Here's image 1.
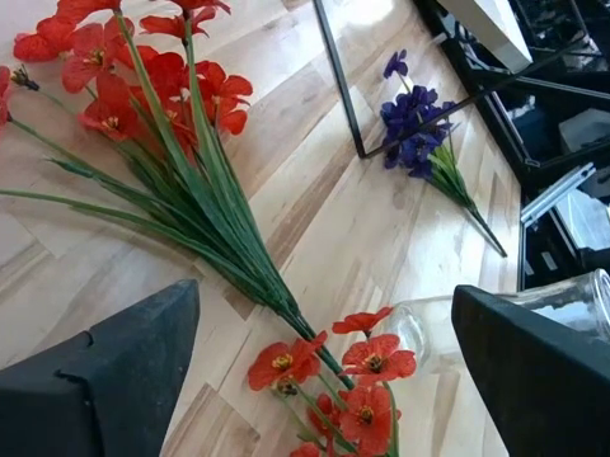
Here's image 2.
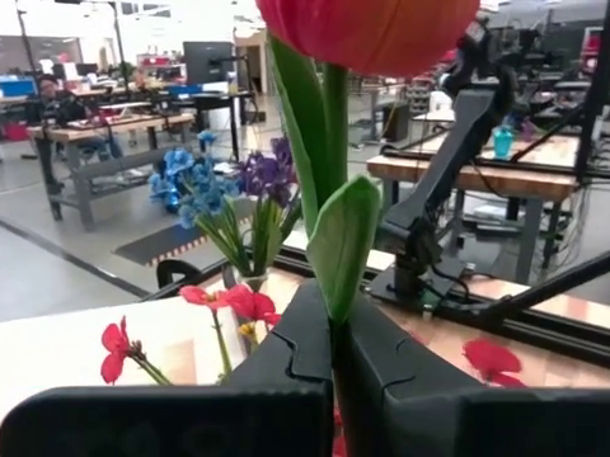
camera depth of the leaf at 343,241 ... 0.09 m
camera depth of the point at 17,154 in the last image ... 5.34 m
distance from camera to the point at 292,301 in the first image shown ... 0.24 m
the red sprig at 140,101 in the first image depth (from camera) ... 0.18 m
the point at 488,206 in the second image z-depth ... 3.00 m
